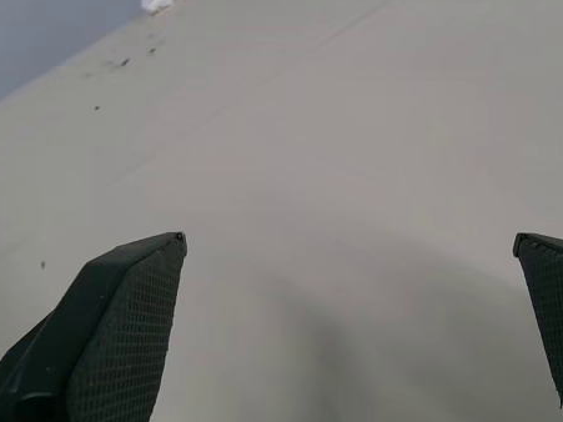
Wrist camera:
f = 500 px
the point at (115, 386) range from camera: 7 cm
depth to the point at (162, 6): 59 cm
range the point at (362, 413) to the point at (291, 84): 22 cm
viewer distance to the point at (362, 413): 13 cm
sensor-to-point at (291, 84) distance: 30 cm
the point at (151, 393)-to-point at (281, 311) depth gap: 8 cm
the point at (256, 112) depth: 29 cm
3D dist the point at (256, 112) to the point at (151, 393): 23 cm
